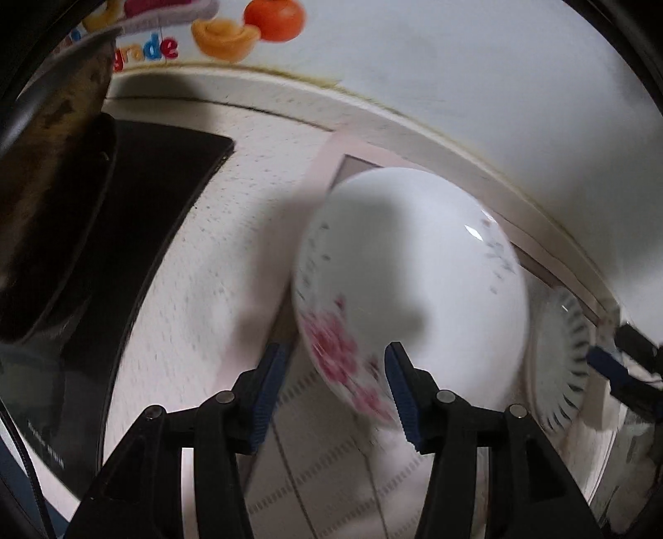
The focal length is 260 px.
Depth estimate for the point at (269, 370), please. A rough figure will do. 0.09 metres
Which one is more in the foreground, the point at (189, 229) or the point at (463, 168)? the point at (189, 229)
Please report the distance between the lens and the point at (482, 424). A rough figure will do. 0.06 metres
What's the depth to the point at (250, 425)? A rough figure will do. 0.07 metres
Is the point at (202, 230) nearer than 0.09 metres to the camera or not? no
